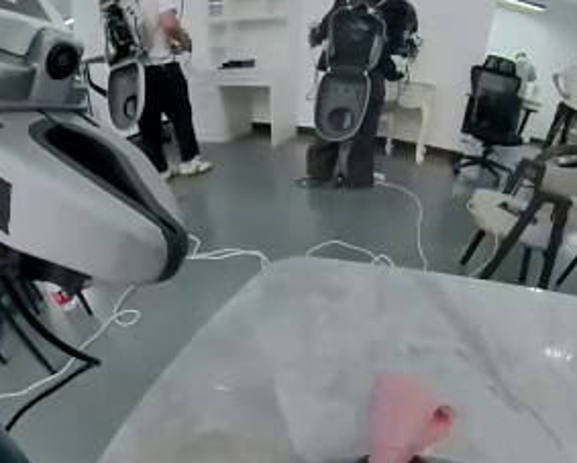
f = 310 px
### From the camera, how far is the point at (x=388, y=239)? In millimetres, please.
About 1697 millimetres.

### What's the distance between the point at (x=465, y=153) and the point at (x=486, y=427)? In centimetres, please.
That's roughly 344.9 centimetres.

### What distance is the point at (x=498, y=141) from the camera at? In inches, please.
The point at (x=498, y=141) sits about 98.5 inches away.

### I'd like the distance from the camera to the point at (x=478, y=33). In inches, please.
Close to 96.7 inches.

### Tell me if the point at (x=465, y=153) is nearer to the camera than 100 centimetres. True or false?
False.

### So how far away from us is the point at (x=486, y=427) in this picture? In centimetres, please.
12.7 centimetres, roughly.

